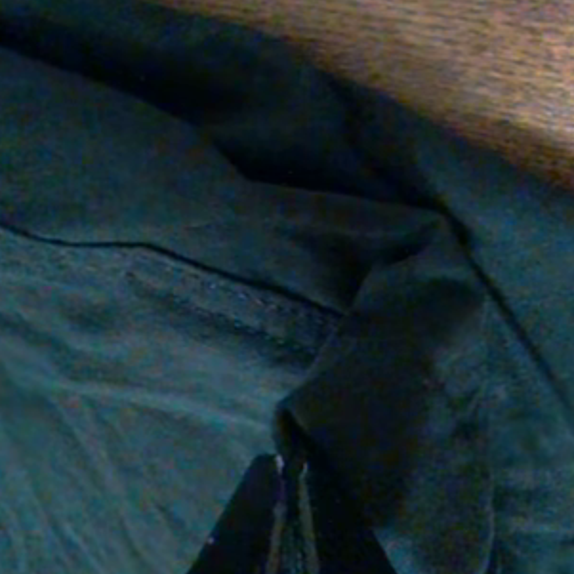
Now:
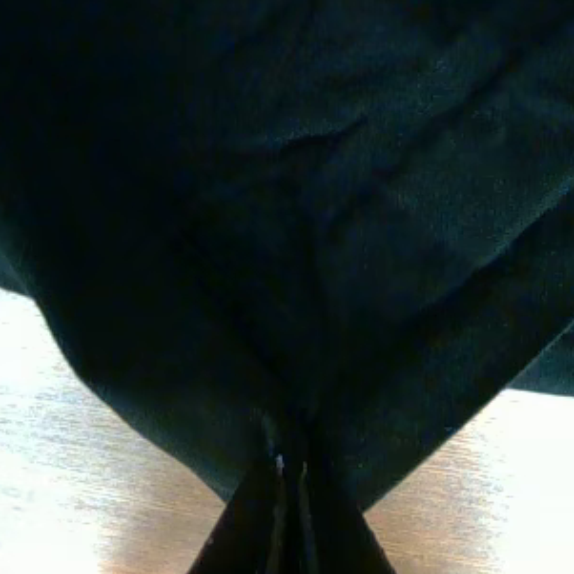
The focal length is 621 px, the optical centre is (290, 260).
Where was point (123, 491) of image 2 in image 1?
out of view
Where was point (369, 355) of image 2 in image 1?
out of view
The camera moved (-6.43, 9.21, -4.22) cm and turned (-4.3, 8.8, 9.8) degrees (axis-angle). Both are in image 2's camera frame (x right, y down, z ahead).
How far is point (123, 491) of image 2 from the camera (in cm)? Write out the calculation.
Match in image 1: out of view, so can't triangulate
Estimated depth ≈ 31.0 cm
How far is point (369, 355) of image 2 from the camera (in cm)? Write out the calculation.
Match in image 1: out of view, so can't triangulate
Estimated depth ≈ 20.9 cm
